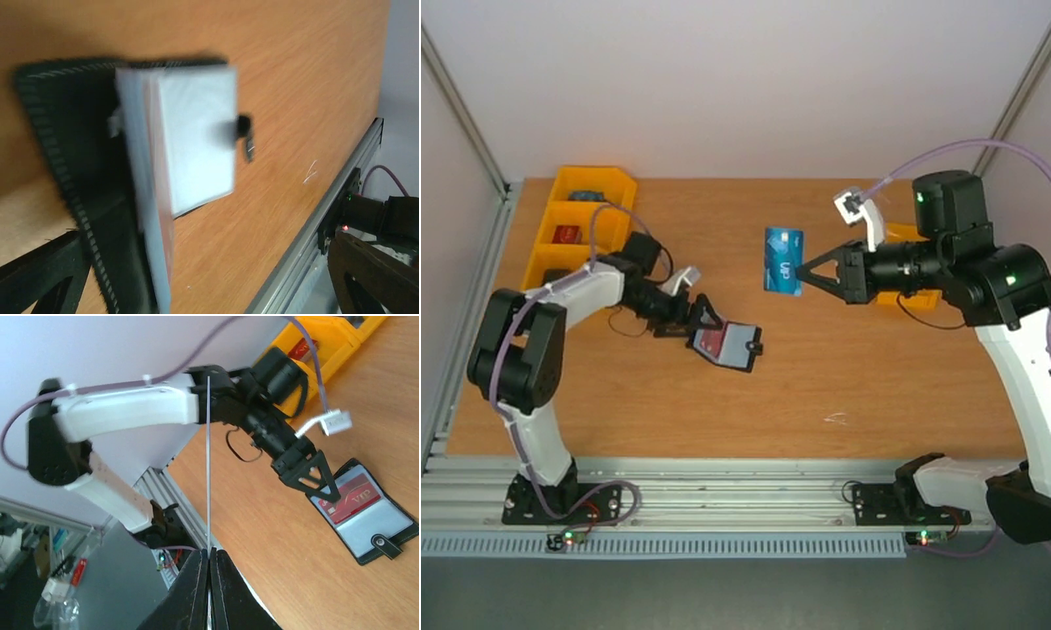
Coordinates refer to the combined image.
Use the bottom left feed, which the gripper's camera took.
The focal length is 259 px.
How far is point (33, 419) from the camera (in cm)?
29.8
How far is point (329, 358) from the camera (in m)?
0.613
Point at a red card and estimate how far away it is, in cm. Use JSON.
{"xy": [351, 500], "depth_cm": 43.8}
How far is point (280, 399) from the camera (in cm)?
38.0
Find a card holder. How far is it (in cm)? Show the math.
Position in the image: (393, 520)
Opposite edges: (338, 536), (388, 495)
Size in pixels = √((388 - 338)² + (536 - 495)²) = 65 px
True size ≈ 10.3 cm
Distance = focal length · true size / size in pixels = 259 · 10.3 / 65 = 41.0 cm
